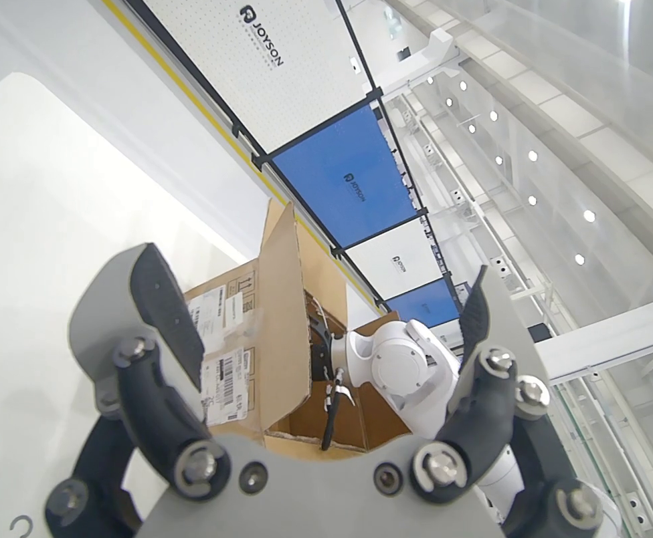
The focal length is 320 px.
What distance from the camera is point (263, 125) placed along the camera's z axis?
8.306 feet

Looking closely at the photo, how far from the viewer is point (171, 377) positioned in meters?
0.08

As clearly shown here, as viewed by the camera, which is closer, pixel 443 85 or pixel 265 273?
pixel 265 273

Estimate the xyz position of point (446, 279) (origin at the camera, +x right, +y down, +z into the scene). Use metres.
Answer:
(1.645, 0.137, 4.414)

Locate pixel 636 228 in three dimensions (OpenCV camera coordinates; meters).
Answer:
(4.524, -0.573, 4.460)

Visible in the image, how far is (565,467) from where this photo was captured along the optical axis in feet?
0.24

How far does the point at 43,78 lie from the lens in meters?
1.13

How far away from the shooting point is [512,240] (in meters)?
6.67

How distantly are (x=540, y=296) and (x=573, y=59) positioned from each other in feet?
13.61

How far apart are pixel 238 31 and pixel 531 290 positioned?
648.3 centimetres

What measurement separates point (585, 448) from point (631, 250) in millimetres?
3858

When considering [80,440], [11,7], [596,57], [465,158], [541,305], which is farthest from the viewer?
[465,158]

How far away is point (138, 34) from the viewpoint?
180.8 cm

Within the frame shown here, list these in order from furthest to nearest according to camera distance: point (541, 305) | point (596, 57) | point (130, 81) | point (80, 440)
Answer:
point (541, 305)
point (596, 57)
point (130, 81)
point (80, 440)

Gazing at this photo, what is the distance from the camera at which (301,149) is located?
107.74 inches

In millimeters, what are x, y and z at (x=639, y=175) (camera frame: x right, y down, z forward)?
(4259, -1263, 4096)

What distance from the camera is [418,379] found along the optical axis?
0.43 metres

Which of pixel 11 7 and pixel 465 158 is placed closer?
pixel 11 7

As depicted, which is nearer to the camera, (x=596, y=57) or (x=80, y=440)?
(x=80, y=440)

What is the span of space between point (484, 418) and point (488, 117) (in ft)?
25.69

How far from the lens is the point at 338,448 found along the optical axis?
17.86 inches

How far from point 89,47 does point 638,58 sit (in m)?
5.66

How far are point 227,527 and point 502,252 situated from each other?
7501 millimetres
